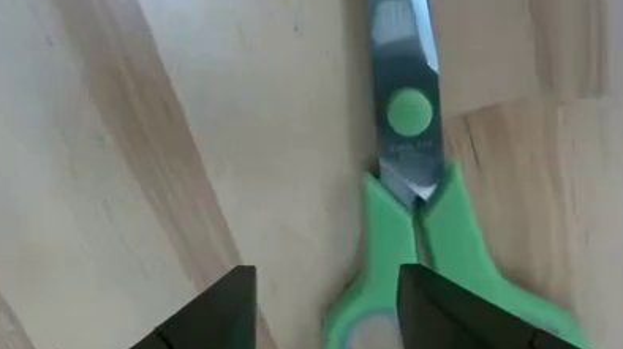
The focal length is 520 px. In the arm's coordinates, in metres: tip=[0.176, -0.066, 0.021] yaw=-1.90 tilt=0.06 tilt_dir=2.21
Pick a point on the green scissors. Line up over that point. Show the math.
Green scissors: pixel (416, 198)
Spot straight below the gripper: (334, 223)
Error right in the picture ≈ 0.021 m
Error up in the picture ≈ 0.010 m
Picture right, in the arm's axes = (cos(yaw), sin(yaw)) = (cos(-1.90), sin(-1.90)) = (-0.323, -0.946)
Picture up, in the arm's axes = (-sin(yaw), cos(yaw)) = (0.946, -0.323)
Move = error right × picture right + error up × picture up = 0.021 × (-0.323, -0.946) + 0.010 × (0.946, -0.323) = (0.003, -0.023) m
Target = tip + move = (0.176, -0.066) + (0.003, -0.023) = (0.179, -0.089) m
Length of the move = √(0.003² + (-0.023)²) = 0.023 m
Lined up before moving (within 0.02 m)? 0.023 ≥ 0.02, so no
